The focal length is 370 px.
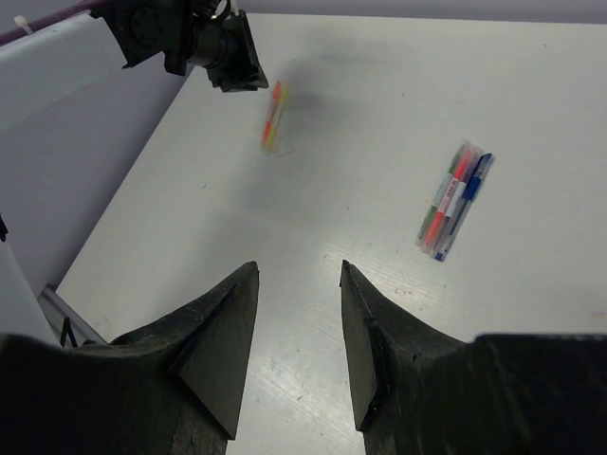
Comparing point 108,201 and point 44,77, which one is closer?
point 44,77

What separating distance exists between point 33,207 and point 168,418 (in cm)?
78.5

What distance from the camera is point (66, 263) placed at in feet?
2.48

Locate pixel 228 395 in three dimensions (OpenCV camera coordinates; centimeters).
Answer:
(-2.1, 4.4, 9.6)

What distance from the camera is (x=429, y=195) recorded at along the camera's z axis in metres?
0.48

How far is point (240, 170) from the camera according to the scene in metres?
0.64

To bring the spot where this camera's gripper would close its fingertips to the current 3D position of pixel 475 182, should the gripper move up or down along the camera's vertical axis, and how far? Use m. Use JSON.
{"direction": "up", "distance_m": 0.072}

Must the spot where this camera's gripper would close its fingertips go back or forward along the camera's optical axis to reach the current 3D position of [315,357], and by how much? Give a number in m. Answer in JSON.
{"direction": "forward", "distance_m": 0.317}

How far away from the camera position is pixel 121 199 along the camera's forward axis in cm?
74.6

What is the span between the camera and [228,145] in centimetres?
67.3

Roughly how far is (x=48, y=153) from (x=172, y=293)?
353 mm

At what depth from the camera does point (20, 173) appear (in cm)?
64.3

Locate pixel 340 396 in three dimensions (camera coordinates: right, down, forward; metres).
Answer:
(0.034, 0.201, 0.436)

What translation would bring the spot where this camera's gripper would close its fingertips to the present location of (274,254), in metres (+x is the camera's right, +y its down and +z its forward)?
(-0.048, 0.024, 0.398)

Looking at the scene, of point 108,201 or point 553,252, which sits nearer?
point 553,252

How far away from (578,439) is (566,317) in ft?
1.40

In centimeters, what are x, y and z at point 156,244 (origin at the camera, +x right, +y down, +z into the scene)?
(-27.4, 3.3, 65.8)

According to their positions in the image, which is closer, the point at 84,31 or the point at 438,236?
the point at 84,31

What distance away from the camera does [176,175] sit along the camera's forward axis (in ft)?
2.30

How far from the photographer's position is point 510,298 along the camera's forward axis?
0.40m

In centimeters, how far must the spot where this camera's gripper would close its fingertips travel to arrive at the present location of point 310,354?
35.1

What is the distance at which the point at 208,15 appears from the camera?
444 mm

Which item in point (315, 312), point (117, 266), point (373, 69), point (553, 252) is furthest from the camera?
point (117, 266)

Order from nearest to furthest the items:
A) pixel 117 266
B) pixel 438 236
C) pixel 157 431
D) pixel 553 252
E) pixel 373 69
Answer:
1. pixel 157 431
2. pixel 553 252
3. pixel 438 236
4. pixel 373 69
5. pixel 117 266

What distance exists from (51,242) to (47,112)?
0.810ft

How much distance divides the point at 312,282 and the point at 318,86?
33.9 cm

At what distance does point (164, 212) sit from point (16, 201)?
255 mm
